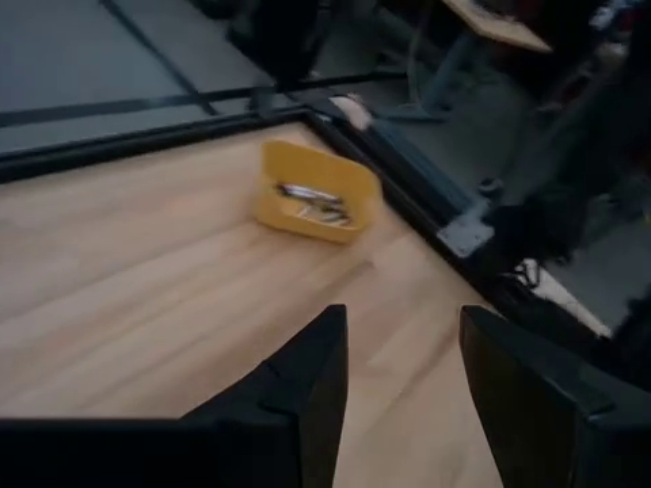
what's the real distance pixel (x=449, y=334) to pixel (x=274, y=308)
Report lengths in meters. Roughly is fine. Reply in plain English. About 0.22 m, straight-line.
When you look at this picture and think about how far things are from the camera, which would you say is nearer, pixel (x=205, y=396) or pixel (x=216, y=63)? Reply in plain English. Closer: pixel (x=205, y=396)
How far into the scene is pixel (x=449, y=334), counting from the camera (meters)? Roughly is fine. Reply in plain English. I'd estimate 0.52 m.
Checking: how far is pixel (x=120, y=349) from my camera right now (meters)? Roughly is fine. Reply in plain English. Maybe 0.37 m.
